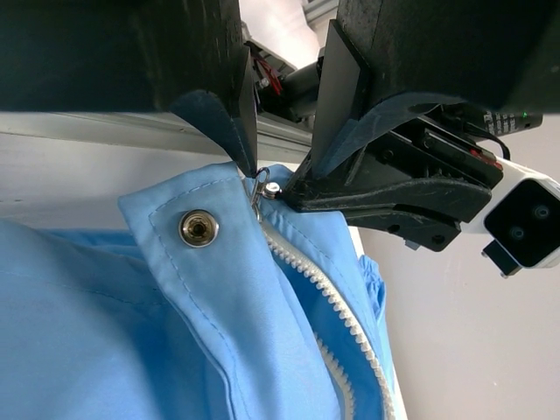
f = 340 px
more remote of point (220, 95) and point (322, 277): point (322, 277)
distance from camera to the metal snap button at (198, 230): 105mm
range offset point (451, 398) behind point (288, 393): 589mm
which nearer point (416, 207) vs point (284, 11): point (416, 207)
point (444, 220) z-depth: 207mm
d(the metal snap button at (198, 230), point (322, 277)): 53mm
